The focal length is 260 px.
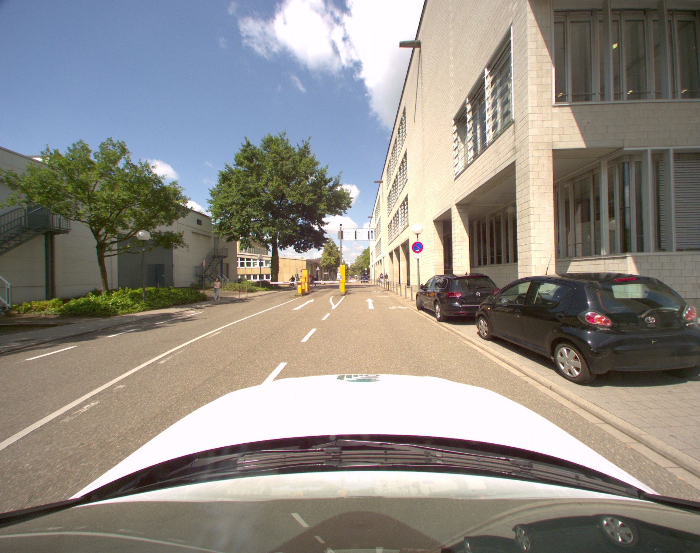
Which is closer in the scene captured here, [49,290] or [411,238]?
[49,290]

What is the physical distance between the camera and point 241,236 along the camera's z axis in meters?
31.7

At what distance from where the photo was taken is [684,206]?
7599 mm

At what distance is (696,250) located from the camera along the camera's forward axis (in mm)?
7726

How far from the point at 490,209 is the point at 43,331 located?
18.8m

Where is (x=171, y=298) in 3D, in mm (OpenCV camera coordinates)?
(-10296, 1319, 14700)

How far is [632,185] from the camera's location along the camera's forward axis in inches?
304

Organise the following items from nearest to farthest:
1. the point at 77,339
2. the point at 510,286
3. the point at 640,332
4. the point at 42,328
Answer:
the point at 640,332 → the point at 510,286 → the point at 77,339 → the point at 42,328

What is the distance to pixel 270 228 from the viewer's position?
2770 centimetres

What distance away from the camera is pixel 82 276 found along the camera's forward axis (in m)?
16.6

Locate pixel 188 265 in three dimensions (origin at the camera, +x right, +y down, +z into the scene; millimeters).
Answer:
(-17171, -947, 27032)

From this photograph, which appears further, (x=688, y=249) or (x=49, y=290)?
(x=49, y=290)

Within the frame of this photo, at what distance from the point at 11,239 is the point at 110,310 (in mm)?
7732

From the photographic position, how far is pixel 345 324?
8.15 m

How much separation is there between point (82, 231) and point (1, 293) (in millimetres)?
5372

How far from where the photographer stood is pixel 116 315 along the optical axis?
1125 centimetres

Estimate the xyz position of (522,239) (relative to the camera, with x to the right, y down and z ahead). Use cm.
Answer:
(491, -102, 769)

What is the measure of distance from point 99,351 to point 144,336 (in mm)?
1556

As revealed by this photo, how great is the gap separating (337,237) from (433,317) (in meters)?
15.2

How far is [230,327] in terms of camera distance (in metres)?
8.00

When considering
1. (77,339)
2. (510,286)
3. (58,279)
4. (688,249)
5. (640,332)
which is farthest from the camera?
(58,279)

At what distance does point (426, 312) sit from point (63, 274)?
68.1 feet
